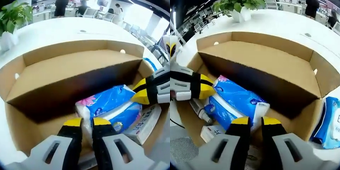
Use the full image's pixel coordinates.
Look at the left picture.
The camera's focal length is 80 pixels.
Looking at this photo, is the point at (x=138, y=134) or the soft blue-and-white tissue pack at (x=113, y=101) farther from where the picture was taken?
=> The soft blue-and-white tissue pack at (x=113, y=101) sits farther back.
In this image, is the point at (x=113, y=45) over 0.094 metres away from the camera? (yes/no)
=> yes
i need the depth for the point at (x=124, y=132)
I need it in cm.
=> 10.2 centimetres from the camera.
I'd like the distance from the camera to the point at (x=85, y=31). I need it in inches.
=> The camera is 14.6 inches from the point at (x=85, y=31).
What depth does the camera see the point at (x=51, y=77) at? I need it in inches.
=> 3.4 inches from the camera.
